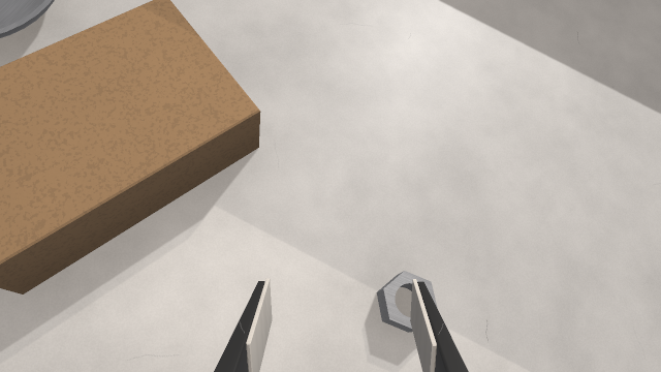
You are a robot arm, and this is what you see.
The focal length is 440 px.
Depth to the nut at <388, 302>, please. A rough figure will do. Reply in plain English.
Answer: 218 millimetres or so.
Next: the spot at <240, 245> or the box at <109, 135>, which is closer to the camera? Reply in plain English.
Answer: I'd say the box at <109, 135>.
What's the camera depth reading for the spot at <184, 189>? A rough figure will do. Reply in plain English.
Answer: Looks like 228 millimetres.
